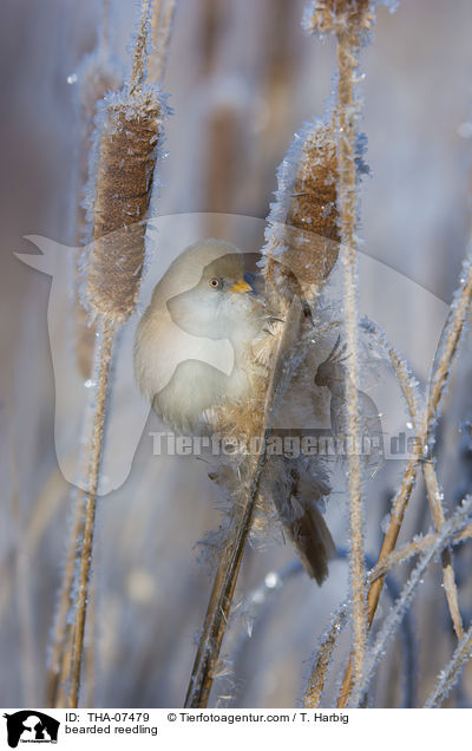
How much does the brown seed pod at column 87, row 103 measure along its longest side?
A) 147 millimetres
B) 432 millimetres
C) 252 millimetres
A) 147 millimetres

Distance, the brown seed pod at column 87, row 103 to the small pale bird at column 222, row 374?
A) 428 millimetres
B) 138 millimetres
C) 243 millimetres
B) 138 millimetres

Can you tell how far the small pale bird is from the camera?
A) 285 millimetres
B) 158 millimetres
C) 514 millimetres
A) 285 millimetres

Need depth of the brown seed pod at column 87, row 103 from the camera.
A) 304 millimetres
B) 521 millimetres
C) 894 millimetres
A) 304 millimetres

